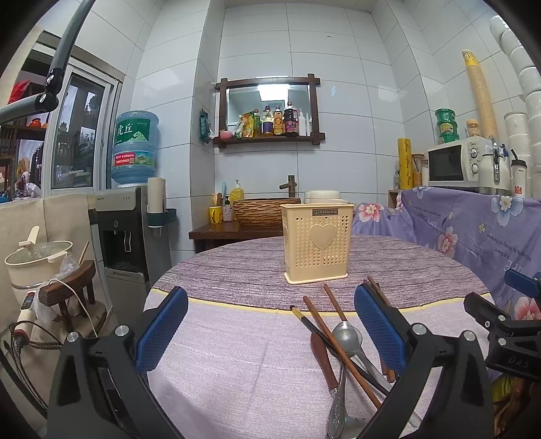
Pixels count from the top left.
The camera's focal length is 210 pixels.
Is it more than 3.1 m from the camera to the spot at pixel 275,64? Yes or no?
=> no
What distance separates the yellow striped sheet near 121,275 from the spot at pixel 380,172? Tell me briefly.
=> I can't see the yellow striped sheet here.
Where in the image do you see a metal spoon, and how far from the camera (in meters)?
=> 345,338, 0.21 m
